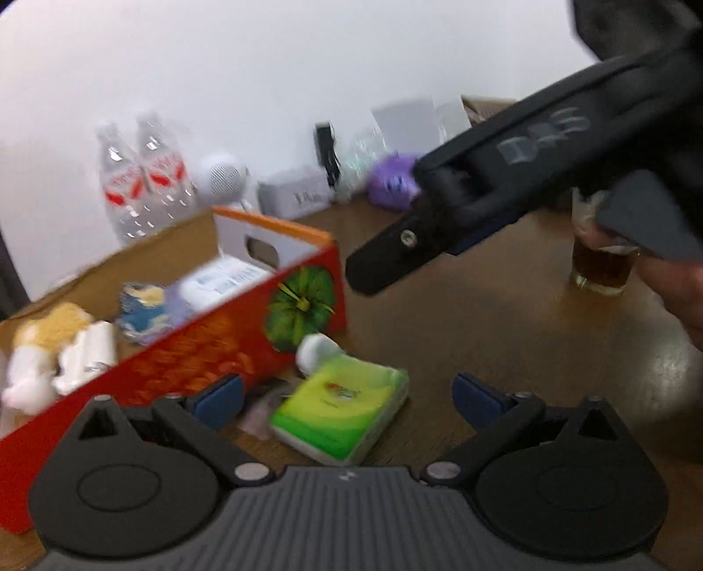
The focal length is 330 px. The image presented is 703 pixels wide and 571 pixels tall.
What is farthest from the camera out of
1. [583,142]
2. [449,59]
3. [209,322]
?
[449,59]

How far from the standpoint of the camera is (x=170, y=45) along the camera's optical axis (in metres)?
0.326

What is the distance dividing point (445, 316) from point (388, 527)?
0.212 metres

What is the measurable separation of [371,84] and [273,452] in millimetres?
697

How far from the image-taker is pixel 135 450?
5.6 centimetres

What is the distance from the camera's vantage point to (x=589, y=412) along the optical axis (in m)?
0.069

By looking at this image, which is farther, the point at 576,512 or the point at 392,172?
the point at 392,172

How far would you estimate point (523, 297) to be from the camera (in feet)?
0.817

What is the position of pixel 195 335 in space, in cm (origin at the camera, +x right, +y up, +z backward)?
(-8.1, -2.1, -15.9)

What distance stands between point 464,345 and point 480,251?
152 mm

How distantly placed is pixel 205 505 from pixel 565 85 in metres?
0.146

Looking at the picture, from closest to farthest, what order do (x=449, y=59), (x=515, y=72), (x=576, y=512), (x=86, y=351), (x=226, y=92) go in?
(x=576, y=512) < (x=86, y=351) < (x=226, y=92) < (x=449, y=59) < (x=515, y=72)

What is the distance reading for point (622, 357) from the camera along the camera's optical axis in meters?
0.171

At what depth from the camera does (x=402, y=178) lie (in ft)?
1.414

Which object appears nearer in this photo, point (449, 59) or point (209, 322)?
point (209, 322)

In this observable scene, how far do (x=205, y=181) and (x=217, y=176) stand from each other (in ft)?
0.059

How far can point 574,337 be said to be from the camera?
0.198m

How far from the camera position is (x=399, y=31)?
58.4 centimetres

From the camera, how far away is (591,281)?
0.776 ft

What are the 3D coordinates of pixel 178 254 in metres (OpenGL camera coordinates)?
(-0.197, 0.046, -0.339)

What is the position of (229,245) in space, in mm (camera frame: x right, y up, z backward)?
(-139, 57, -358)

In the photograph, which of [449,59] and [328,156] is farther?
[449,59]

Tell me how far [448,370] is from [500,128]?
5.90 inches
